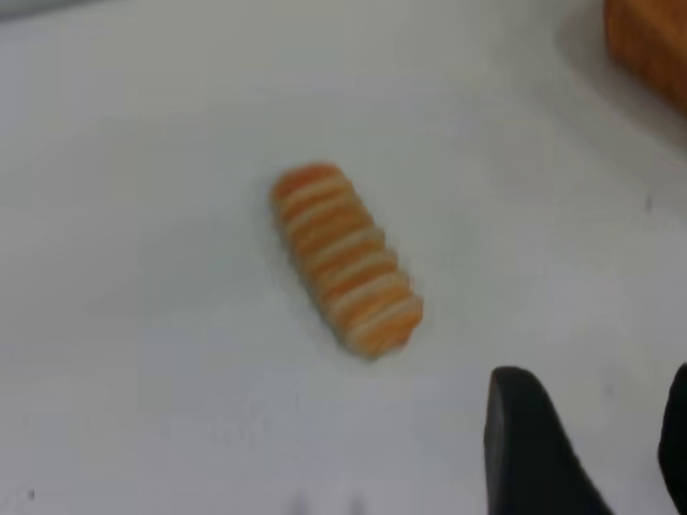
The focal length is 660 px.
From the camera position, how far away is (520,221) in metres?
0.51

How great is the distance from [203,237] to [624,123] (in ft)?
1.19

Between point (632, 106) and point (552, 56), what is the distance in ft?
0.27

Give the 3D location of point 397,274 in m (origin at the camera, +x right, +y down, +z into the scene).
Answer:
(0.032, 0.006, 0.446)

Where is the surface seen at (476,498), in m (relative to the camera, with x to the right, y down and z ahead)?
(0.080, 0.149, 0.424)

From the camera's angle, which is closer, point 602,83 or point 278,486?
point 278,486

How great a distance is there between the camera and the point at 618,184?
0.53 meters

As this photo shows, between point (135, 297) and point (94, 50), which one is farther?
point (94, 50)

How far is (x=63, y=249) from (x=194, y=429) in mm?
160

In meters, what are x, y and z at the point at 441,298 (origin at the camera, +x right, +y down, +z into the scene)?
(0.066, 0.024, 0.478)

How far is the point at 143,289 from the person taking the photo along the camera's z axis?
1.508ft

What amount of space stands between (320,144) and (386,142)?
5.4 cm

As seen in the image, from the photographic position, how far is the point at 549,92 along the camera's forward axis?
0.57 metres

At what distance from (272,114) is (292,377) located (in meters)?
0.22

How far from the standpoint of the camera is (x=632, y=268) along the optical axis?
503mm

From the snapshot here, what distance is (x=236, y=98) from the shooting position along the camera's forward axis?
53.5 centimetres

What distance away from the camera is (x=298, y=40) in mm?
568

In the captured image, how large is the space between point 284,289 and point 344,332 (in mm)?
61

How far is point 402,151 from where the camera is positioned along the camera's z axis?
1.731 feet

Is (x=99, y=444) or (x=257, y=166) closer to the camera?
(x=99, y=444)

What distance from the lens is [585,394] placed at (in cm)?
45.9
